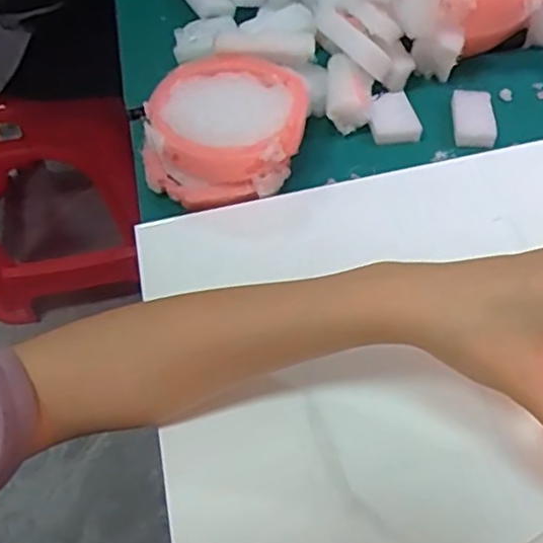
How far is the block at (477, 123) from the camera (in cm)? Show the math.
Opposite edges: (474, 90), (474, 149)
Physical size ≈ 4.1 cm
Size in the image = 149 - 90 = 59 px
Focal length ≈ 660 px
Distance from the camera = focal length · physical size / size in the image = 660 · 4.1 / 59 = 45.9 cm
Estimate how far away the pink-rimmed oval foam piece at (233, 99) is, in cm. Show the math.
Opposite edges: (144, 132), (304, 132)
Physical size ≈ 10.5 cm
Size in the image = 304 - 144 = 160 px
Distance from the camera = focal length · physical size / size in the image = 660 · 10.5 / 160 = 43.3 cm
